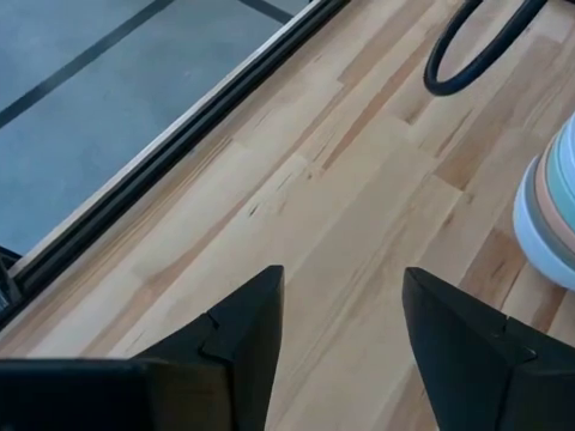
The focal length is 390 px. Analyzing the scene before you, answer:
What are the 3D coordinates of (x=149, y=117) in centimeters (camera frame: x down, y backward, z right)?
(-39.7, -162.2, -56.0)

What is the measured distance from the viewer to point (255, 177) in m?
0.433

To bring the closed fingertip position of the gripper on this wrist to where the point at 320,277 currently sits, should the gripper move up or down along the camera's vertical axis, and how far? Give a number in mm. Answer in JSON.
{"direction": "down", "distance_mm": 41}

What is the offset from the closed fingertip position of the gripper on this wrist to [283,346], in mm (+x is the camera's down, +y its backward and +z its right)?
(99, -245, -21)

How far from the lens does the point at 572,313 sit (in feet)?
1.142

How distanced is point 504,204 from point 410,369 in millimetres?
206

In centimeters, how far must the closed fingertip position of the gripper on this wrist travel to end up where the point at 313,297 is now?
26.9

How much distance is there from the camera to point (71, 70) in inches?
69.65

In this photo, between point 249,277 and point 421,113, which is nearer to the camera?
point 249,277

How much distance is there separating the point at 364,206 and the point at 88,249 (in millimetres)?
288

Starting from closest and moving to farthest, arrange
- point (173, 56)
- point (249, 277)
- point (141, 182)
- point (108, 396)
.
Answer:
point (108, 396), point (249, 277), point (141, 182), point (173, 56)

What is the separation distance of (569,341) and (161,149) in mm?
454

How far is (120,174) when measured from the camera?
0.436m

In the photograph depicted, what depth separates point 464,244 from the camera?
0.385 meters

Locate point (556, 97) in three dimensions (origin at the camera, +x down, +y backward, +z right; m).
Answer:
(-0.149, -0.463, 0.339)

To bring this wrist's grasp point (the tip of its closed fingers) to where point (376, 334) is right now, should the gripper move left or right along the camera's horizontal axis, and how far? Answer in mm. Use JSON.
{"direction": "right", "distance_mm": 65}

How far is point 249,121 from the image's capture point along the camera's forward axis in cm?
46.7

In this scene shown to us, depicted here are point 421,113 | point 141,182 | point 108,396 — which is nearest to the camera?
point 108,396

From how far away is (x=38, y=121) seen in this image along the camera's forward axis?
1.648 meters

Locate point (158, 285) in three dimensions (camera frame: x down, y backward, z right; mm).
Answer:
(68, -385, -124)

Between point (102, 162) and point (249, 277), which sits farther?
point (102, 162)

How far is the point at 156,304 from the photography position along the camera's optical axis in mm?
378

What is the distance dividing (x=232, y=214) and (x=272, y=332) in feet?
1.092

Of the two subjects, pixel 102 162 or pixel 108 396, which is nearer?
pixel 108 396

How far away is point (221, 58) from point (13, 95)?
2.896 feet

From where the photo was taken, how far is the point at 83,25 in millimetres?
1893

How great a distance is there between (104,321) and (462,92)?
1.565ft
